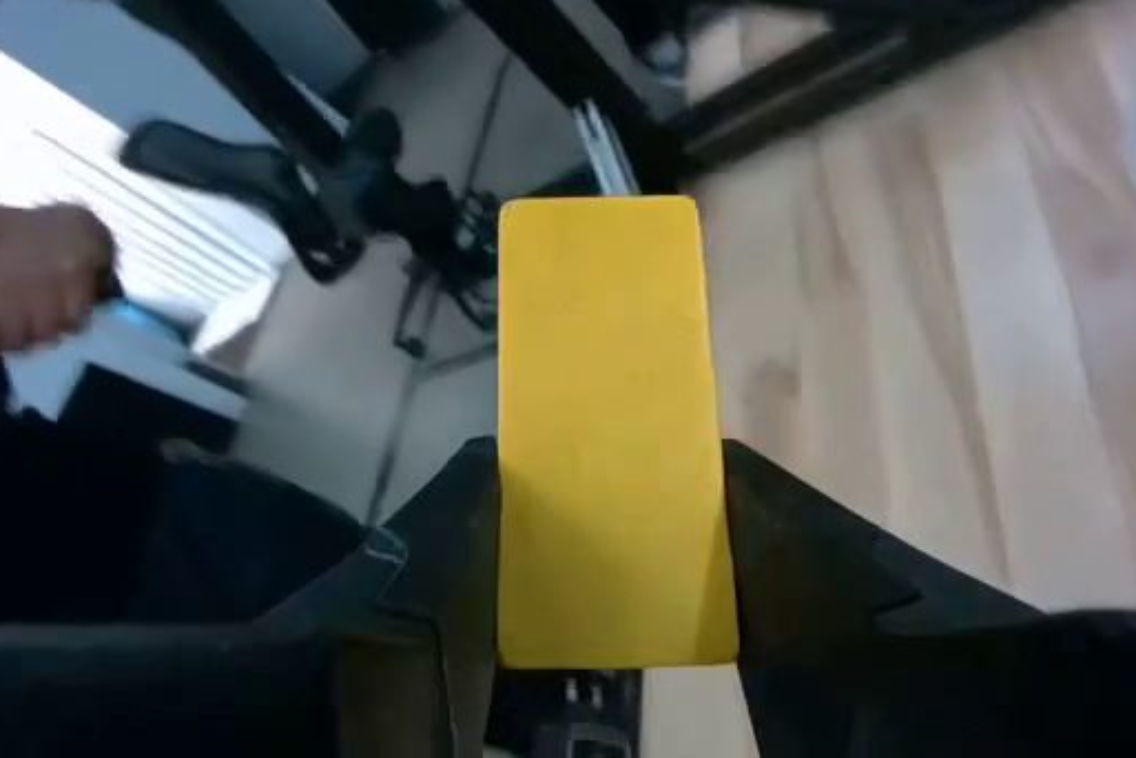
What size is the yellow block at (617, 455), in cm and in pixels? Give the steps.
Actual span ≈ 6.2 cm
Edge pixels: (617, 200), (617, 666)
Apparent span = 666 − 200 = 466 px
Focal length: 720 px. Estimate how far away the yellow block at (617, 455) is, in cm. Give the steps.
Distance from the camera = focal length × actual span / apparent span = 720 × 6.2 / 466 = 9.6 cm
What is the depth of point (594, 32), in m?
0.486
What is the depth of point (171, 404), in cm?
332.5
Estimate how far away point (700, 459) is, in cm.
9.2
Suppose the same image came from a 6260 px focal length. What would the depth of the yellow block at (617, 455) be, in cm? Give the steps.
Distance from the camera = focal length × actual span / apparent span = 6260 × 6.2 / 466 = 83.3 cm
